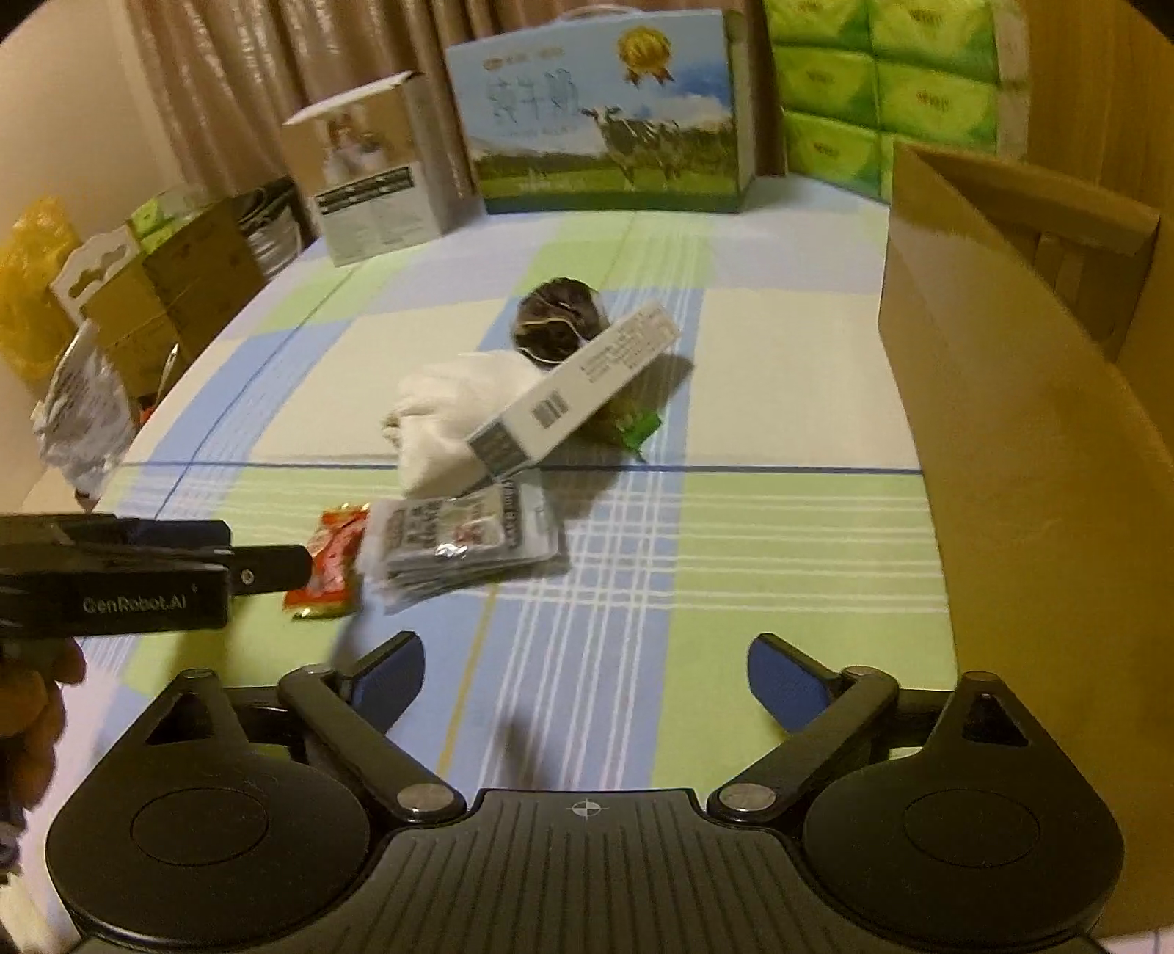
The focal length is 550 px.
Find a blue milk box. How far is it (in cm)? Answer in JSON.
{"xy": [629, 111], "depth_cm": 39.0}
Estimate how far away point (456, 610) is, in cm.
22.6
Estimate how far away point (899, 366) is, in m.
0.257
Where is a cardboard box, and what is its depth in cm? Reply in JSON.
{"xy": [365, 153], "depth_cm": 42.4}
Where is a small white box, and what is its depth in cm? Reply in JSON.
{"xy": [511, 442], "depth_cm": 22.1}
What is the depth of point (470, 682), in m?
0.203
